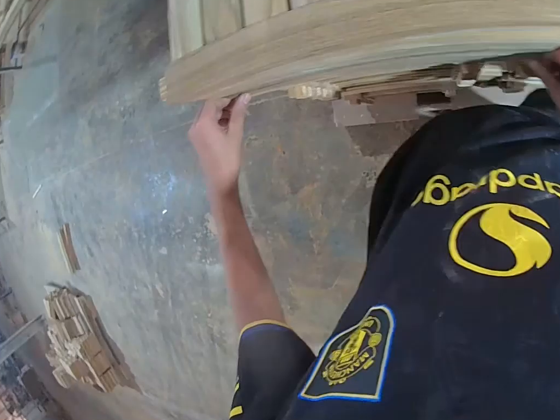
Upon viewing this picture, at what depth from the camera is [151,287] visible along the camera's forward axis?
7.811 feet

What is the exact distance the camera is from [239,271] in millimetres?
442

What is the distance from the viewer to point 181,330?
2381mm

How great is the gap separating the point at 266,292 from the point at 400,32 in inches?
13.74

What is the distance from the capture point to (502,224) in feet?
0.646

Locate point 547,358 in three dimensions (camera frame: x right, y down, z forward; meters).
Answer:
(0.126, 0.074, 0.112)

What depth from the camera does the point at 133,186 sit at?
85.64 inches

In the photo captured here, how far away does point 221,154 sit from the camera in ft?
1.454

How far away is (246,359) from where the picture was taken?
32.4 cm

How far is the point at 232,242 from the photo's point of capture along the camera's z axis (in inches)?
17.61

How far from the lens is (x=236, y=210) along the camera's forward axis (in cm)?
45.6

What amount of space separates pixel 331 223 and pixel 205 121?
118.1cm

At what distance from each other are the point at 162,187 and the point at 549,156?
82.60 inches

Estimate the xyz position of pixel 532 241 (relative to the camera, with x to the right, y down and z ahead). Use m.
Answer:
(0.164, 0.019, 0.173)

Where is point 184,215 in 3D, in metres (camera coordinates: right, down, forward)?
(-0.597, 0.025, 2.003)
